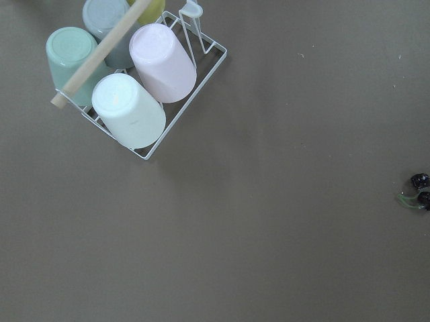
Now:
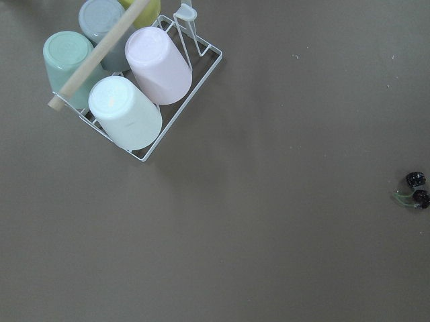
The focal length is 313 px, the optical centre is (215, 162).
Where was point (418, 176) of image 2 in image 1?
[424, 177]
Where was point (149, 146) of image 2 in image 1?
[152, 145]
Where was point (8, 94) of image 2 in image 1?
[10, 90]
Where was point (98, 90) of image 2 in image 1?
[102, 87]
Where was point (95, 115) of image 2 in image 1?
[98, 113]
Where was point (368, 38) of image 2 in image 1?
[375, 37]
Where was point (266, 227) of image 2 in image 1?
[269, 227]
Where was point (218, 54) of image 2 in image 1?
[222, 51]
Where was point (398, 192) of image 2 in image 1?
[403, 193]
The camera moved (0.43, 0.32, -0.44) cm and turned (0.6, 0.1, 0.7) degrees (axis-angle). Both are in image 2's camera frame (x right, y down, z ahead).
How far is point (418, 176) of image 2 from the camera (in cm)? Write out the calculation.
Match in image 1: (424, 177)
Lens distortion: small
Corrected for the turn = (424, 177) rotated by (-0.6, -0.1, -0.7) degrees = (424, 178)
Disparity in x = 424 - 418 = 6 px, too small to triangulate
Estimated depth ~ 47.5 cm
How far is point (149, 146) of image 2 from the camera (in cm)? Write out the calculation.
Match in image 1: (152, 145)
Lens distortion: small
Corrected for the turn = (152, 145) rotated by (-0.6, -0.1, -0.7) degrees = (151, 149)
Disparity in y = 149 - 146 = 3 px, too small to triangulate
Estimated depth ~ 50.6 cm
